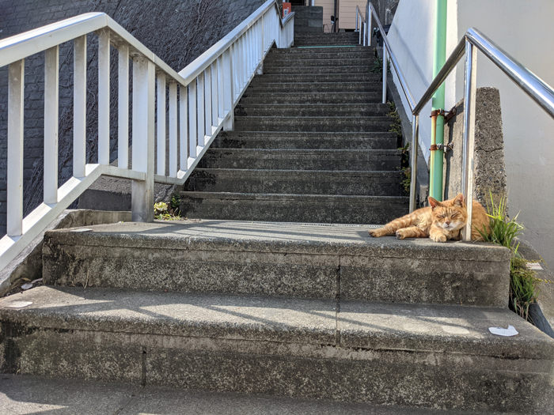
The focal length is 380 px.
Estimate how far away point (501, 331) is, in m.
1.267
